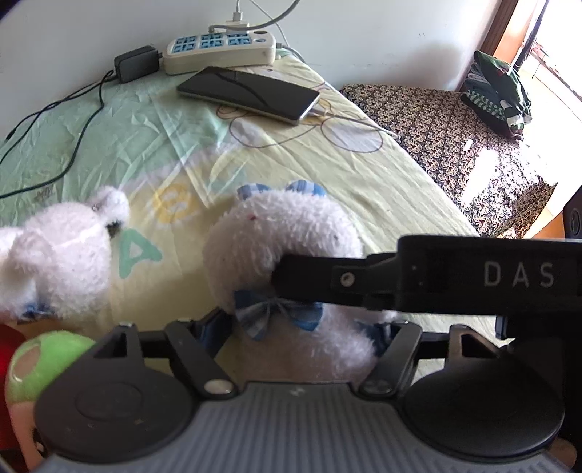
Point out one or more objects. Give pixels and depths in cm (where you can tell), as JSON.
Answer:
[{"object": "bed", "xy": [381, 189], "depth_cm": 23.5}, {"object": "bear", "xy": [61, 255]}, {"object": "phone", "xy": [251, 92], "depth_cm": 27.4}, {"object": "rabbit", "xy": [283, 251], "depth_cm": 10.9}]

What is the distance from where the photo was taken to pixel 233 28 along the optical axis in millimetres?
288

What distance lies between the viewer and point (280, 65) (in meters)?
0.345

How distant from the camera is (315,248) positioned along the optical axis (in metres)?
0.109

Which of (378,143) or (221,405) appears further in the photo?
(378,143)

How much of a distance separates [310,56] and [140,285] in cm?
57.9

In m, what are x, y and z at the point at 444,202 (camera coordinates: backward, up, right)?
(-0.240, 0.039, 0.144)

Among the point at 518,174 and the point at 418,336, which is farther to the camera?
the point at 518,174

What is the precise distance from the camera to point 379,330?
0.114 meters

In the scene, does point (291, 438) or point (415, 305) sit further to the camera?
point (415, 305)

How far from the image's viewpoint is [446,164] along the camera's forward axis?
1.611ft

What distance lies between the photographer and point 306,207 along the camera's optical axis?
0.117 m

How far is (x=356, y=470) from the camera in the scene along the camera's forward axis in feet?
0.114

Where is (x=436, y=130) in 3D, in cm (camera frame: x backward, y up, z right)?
(-56.0, 27.0, 33.3)

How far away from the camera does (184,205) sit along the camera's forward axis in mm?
198

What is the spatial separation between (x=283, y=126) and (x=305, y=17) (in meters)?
0.372

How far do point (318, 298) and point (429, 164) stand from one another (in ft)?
1.594

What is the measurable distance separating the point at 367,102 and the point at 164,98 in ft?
1.514
